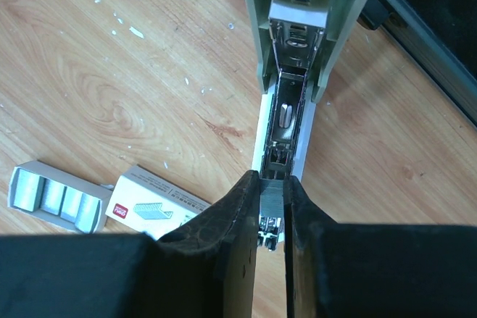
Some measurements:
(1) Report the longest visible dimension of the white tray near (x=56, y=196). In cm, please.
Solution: 5.9 cm
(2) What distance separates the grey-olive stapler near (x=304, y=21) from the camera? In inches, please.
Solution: 2.7 in
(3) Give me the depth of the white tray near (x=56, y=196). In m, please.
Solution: 0.195 m
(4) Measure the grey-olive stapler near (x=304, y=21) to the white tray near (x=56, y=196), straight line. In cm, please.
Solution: 20.4 cm
